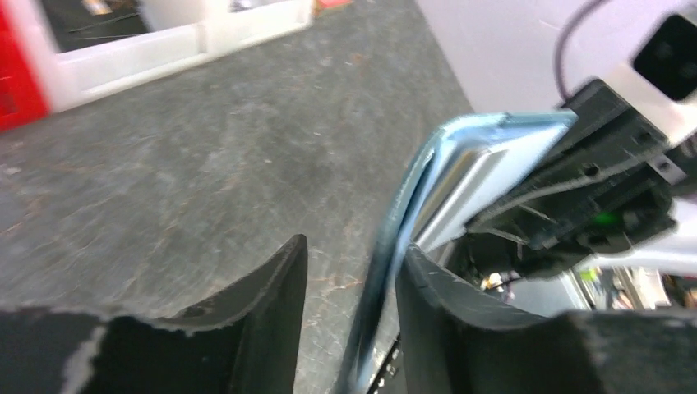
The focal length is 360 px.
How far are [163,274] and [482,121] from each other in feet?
0.71

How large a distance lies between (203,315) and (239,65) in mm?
299

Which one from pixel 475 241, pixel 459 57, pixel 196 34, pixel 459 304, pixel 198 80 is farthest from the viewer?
pixel 459 57

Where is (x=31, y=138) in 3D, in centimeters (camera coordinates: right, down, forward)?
(-18.8, -3.5, 20.5)

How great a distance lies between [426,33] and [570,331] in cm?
66.7

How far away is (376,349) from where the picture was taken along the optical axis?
34.9 cm

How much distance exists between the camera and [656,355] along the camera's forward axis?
0.03 meters

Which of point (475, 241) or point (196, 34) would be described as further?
point (475, 241)

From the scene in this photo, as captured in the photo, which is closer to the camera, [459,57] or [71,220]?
[71,220]

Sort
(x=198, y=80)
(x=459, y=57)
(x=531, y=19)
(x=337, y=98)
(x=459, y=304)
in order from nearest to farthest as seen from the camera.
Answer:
(x=459, y=304), (x=198, y=80), (x=337, y=98), (x=531, y=19), (x=459, y=57)

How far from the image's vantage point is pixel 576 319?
0.03 m

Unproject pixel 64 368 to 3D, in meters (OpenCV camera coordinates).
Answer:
(-0.025, 0.015, 0.030)

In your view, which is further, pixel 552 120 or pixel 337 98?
pixel 337 98

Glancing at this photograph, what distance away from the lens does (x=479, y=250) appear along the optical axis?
0.49 meters

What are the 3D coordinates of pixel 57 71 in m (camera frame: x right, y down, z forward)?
(-0.155, -0.066, 0.183)

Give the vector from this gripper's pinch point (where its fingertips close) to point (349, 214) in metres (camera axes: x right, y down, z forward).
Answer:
(-0.003, -0.001, 0.222)

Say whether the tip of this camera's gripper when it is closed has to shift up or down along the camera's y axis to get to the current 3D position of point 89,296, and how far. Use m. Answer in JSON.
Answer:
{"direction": "down", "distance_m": 0.039}

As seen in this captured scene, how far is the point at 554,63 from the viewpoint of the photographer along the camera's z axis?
0.60 m

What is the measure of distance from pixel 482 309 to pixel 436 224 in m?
0.09

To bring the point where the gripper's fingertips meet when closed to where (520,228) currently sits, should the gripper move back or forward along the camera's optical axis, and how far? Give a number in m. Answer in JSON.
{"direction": "forward", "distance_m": 0.092}

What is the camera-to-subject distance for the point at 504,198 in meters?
0.20

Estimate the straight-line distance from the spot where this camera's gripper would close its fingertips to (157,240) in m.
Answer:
0.16

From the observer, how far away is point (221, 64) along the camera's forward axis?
1.011 ft

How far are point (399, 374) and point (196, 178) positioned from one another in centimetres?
27.4

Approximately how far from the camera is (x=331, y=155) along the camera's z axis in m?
0.38

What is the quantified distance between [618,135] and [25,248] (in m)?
0.34

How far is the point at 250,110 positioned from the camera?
1.041ft
